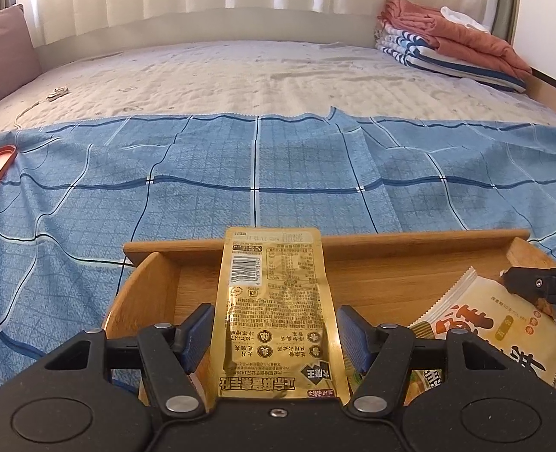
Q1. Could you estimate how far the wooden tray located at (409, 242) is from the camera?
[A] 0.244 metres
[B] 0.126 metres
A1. A

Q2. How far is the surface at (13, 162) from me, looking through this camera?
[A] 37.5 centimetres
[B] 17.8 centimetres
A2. A

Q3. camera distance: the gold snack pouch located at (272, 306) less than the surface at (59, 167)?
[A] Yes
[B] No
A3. A

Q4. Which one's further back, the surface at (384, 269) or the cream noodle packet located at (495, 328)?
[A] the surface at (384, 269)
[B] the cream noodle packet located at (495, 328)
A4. A

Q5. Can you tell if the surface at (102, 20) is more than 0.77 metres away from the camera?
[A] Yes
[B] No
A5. A

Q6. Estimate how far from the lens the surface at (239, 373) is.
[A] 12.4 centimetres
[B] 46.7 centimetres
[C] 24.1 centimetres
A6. A

